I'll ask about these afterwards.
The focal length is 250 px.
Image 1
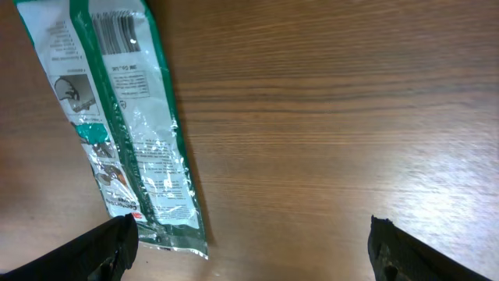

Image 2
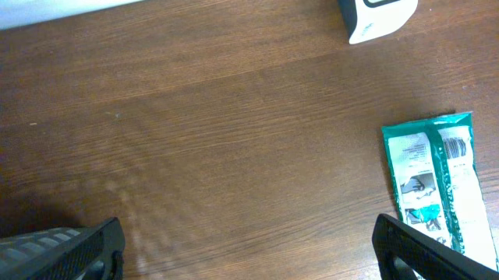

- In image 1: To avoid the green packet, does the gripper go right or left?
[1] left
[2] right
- 2
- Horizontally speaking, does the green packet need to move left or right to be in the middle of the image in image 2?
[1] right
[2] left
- 2
